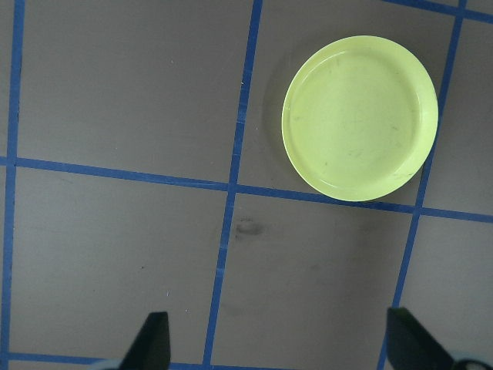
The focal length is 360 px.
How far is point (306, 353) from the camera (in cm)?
47.1
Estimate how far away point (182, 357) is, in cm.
45.3
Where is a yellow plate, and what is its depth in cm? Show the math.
Pixel: (360, 109)
Opposite edges: (359, 36), (359, 200)
Size in pixels = 200 - 36 = 164 px
Physical size ≈ 18.5 cm
Distance from the camera = focal length · physical size / size in pixels = 360 · 18.5 / 164 = 40.6 cm
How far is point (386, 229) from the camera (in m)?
0.451
